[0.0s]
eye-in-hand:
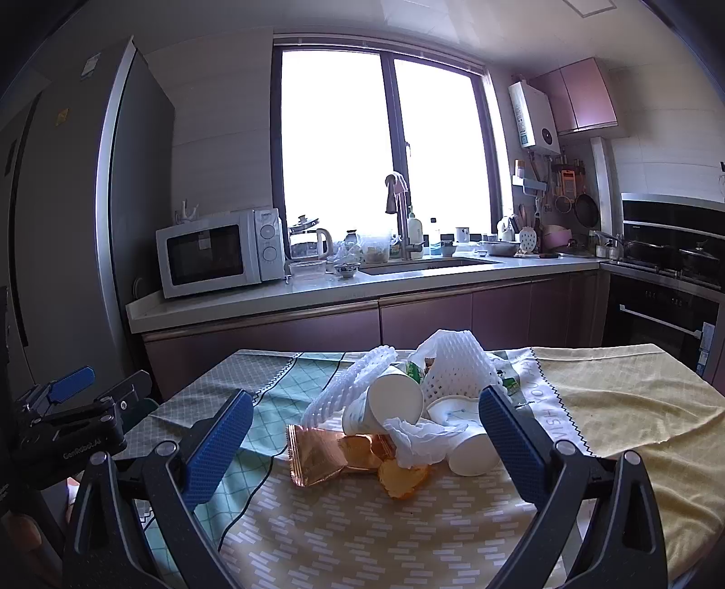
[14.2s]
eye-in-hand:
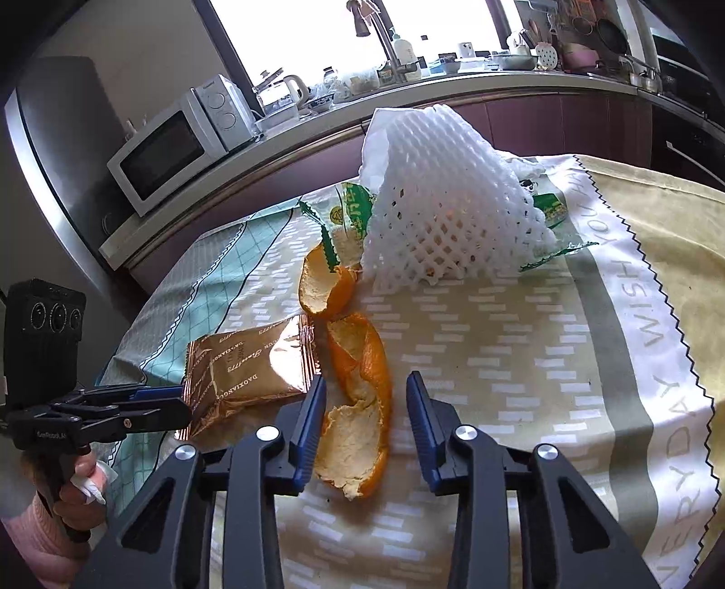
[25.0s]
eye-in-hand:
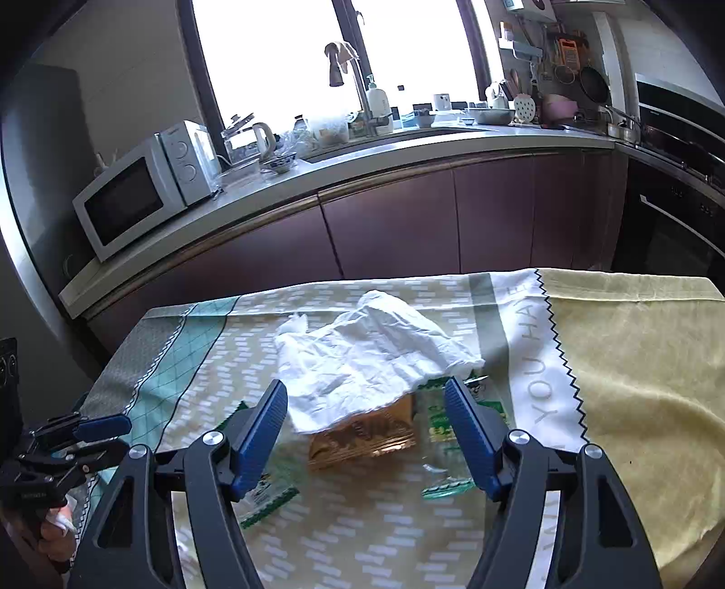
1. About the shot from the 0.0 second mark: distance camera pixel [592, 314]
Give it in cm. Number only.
124.8
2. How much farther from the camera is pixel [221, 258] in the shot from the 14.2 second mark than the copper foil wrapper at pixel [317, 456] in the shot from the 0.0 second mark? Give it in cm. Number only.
7.5
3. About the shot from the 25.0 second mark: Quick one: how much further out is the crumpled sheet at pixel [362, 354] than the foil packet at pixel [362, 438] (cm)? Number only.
4.1
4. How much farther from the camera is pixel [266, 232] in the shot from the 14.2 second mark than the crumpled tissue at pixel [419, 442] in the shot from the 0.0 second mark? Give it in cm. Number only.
13.1
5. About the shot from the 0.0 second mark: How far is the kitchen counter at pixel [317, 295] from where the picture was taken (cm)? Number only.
75.6
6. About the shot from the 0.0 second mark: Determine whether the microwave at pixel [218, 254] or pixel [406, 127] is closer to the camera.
microwave at pixel [218, 254]
